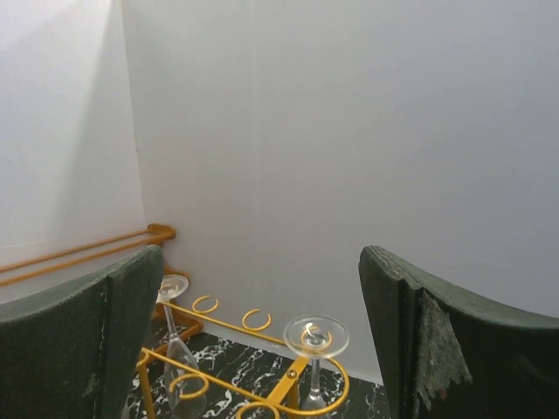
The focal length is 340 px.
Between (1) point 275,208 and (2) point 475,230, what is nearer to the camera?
(2) point 475,230

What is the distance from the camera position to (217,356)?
0.87 m

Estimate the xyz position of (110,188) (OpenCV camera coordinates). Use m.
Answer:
(-0.453, -0.066, 0.913)

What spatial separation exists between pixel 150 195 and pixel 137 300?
0.94 meters

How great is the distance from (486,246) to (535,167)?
0.16 meters

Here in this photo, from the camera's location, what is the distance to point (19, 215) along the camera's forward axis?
0.73 meters

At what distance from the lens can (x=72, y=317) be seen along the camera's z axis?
0.08m

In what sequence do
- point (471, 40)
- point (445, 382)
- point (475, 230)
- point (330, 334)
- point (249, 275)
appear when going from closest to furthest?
point (445, 382) < point (330, 334) < point (471, 40) < point (475, 230) < point (249, 275)

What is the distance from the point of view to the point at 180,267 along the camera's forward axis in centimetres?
100.2

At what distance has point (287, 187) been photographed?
804mm

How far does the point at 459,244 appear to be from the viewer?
0.66 m

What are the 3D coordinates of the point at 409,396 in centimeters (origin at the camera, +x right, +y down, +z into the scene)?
(3.7, 5.3, 9.8)

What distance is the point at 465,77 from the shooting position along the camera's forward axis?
1.995 feet

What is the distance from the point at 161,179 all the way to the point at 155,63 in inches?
12.02

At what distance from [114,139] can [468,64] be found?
836 mm

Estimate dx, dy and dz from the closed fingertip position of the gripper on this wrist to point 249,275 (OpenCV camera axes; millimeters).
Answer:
(-72, 147, 751)

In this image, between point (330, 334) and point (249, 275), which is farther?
point (249, 275)

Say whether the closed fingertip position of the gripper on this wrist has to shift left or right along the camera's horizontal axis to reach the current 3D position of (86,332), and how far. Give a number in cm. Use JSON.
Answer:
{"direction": "left", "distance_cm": 4.1}

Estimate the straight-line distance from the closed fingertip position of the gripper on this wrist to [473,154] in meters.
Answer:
0.61

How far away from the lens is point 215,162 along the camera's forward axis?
87.8 cm

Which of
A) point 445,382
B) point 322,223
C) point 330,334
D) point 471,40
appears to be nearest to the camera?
point 445,382

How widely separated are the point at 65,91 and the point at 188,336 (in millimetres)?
684

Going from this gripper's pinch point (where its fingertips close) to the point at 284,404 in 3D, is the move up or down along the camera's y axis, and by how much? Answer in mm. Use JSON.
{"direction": "down", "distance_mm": 156}

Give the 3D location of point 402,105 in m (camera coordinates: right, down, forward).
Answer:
(0.237, -0.209, 0.663)

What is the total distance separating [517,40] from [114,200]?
950 millimetres

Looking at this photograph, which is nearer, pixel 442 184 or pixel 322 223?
pixel 442 184

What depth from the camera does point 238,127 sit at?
0.83 meters
